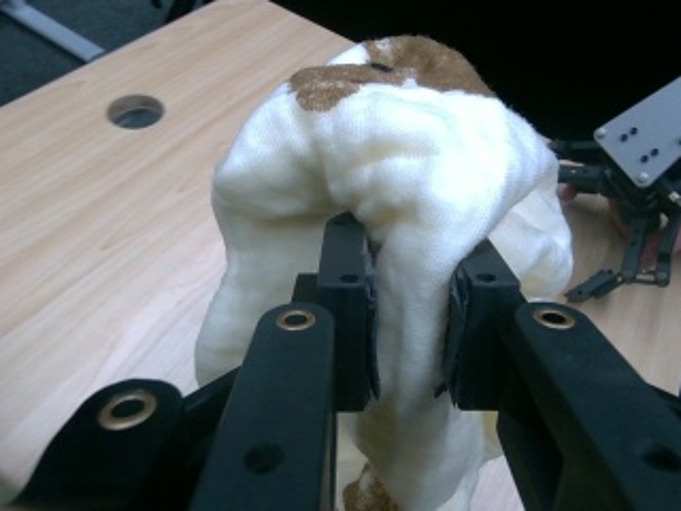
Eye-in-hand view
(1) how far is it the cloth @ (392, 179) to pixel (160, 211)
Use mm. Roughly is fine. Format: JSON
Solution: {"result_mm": 320}
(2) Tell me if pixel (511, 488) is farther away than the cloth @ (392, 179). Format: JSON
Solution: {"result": true}
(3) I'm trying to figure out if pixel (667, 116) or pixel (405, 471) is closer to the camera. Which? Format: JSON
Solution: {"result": "pixel (405, 471)"}
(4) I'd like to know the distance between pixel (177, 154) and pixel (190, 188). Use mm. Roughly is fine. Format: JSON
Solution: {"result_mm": 43}
